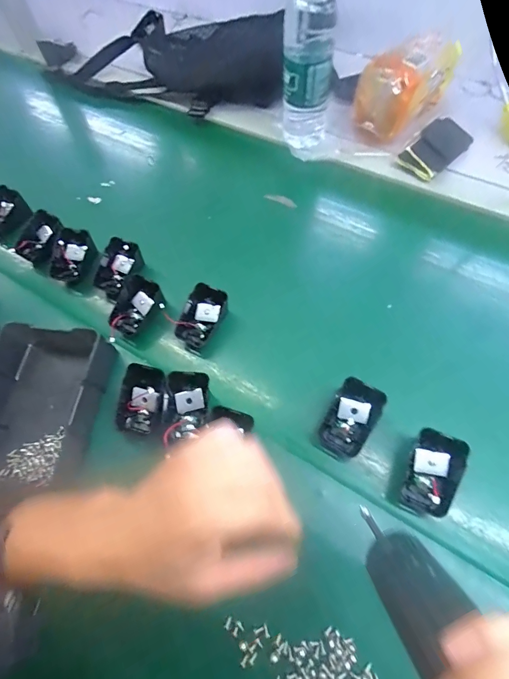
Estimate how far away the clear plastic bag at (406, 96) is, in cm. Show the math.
Edge pixels: (355, 129), (459, 41)
True size ~ 20.0 cm
Apparent size = sqrt((459 - 355)**2 + (129 - 41)**2) = 136 px
Focal length ~ 350 px
Depth = focal length * true size / apparent size = 350 * 20.0 / 136 = 51.5 cm
